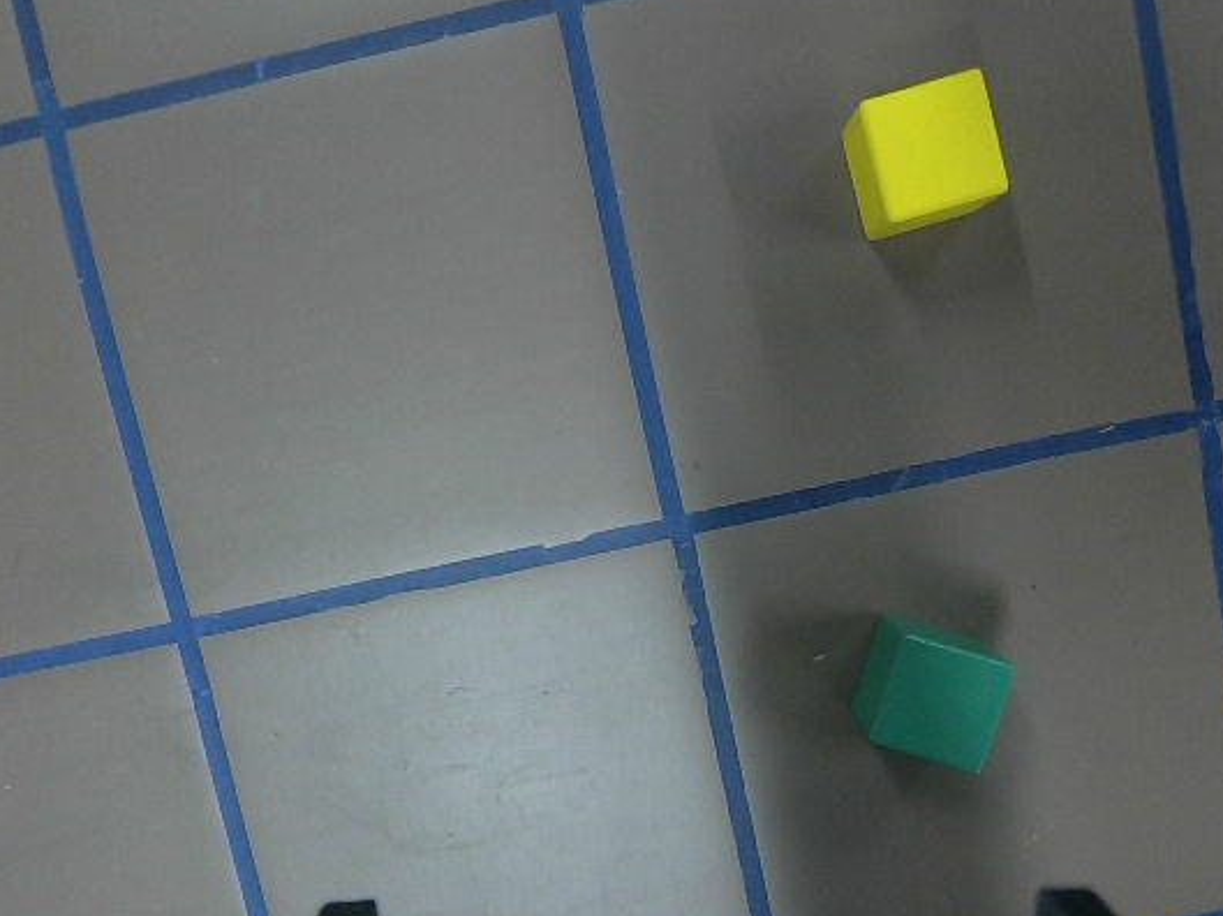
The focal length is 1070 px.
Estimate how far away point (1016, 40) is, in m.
0.464
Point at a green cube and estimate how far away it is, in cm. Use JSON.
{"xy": [935, 692], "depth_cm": 45.4}
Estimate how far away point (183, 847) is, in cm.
52.0
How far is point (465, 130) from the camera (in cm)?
47.7
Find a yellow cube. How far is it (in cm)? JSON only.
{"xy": [930, 151], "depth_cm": 42.5}
